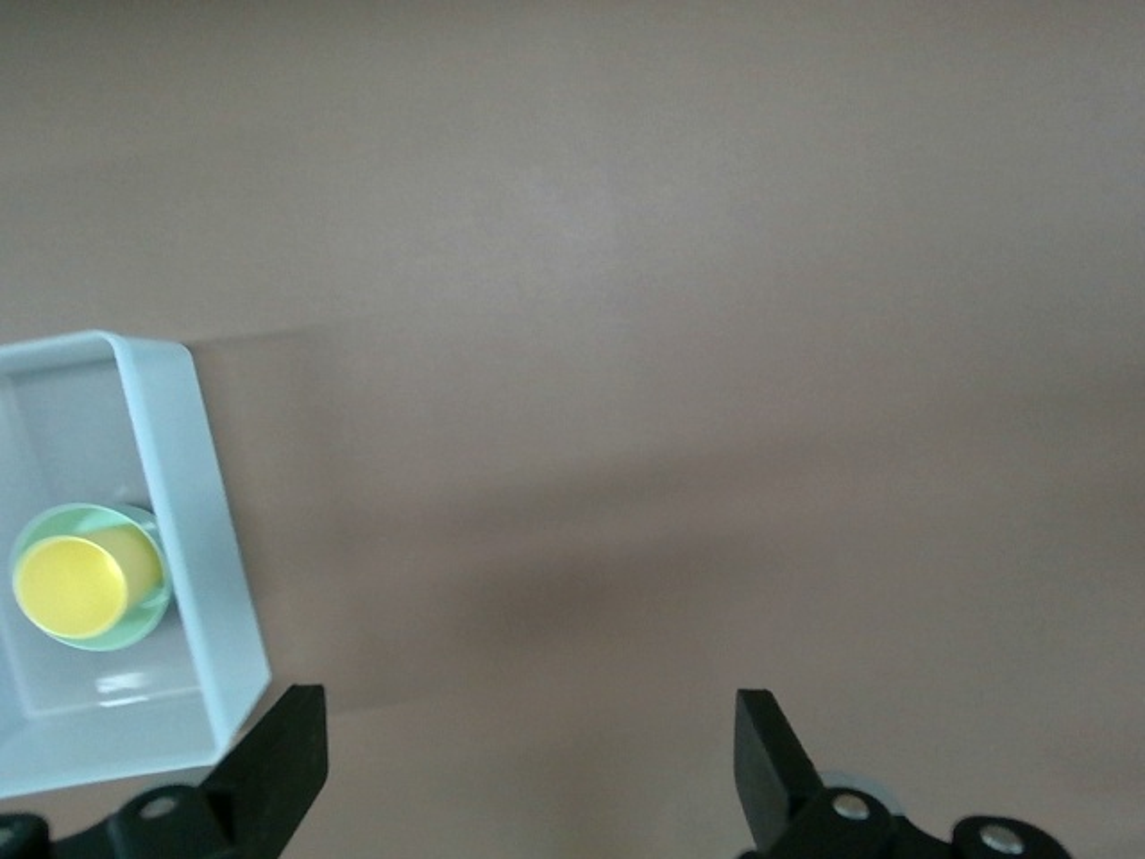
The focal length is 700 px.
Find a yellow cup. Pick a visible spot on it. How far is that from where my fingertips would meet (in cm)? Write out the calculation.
Where the fingertips would meet: at (534, 699), depth ≈ 16.4 cm
Yellow cup: at (74, 582), depth ≈ 51.3 cm
Forward = object depth - fingertip depth = 51.3 - 16.4 = 34.9 cm
Right of the fingertips ≈ -36.6 cm
Down from the fingertips ≈ 4.6 cm
Straight-line distance = sqrt(forward^2 + right^2 + down^2) = sqrt(34.9^2 + (-36.6)^2 + 4.6^2) = 50.8 cm
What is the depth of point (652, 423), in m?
0.575
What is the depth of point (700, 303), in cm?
55.7
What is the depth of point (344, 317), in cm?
55.9
